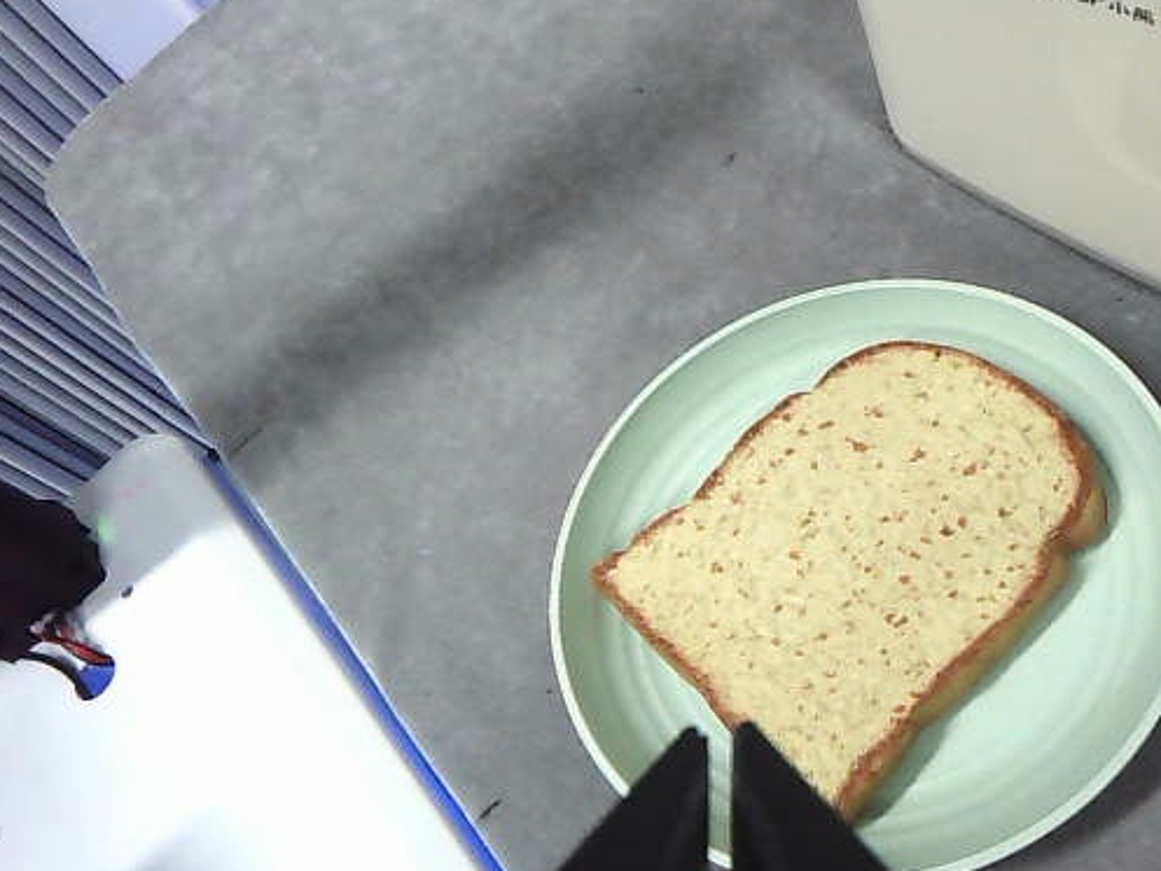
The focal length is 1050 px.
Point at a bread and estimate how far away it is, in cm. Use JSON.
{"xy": [879, 535], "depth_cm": 32.1}
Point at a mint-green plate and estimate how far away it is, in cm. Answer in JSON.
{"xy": [1061, 715], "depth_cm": 30.2}
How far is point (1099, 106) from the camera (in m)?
0.286
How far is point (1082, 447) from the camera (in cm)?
31.1
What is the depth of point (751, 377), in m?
0.378
